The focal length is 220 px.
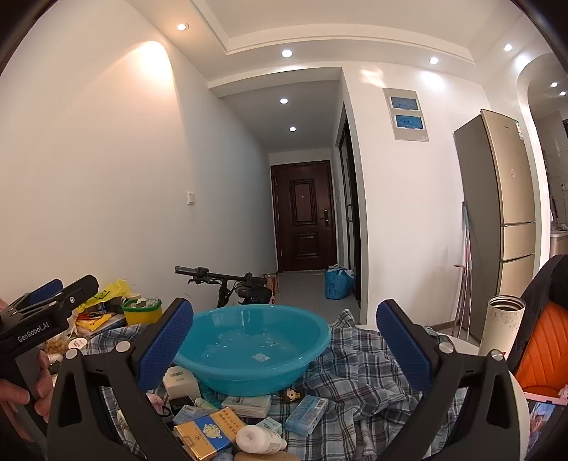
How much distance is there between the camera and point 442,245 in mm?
1440

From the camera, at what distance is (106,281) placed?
71.6 cm

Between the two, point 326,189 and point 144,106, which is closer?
point 144,106

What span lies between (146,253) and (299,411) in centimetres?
108.5

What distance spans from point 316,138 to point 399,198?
8.219ft

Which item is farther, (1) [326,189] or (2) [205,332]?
(1) [326,189]

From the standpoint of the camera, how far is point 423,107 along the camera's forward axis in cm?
134.3

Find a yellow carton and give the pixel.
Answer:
(206, 431)

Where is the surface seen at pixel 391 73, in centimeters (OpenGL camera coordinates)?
(97.1, 146.6, -135.7)

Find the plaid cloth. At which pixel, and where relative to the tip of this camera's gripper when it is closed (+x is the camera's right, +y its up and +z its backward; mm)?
[359,369], offset (152, -230, -233)

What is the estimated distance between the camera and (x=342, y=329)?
1.785ft

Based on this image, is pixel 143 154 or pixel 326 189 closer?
pixel 143 154

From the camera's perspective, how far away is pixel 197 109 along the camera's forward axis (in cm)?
151.6

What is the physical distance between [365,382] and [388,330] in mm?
317

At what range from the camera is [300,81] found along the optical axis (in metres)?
1.715

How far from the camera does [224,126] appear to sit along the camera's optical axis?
2.078 metres

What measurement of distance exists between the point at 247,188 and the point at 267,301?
1.622m

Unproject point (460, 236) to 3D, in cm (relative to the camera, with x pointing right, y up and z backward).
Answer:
(150.4, 0.3, -139.6)

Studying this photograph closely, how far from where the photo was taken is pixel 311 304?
8.727 feet

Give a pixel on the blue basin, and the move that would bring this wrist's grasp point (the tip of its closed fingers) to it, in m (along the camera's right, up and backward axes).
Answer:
(254,349), offset (-0.072, -0.246, -0.364)
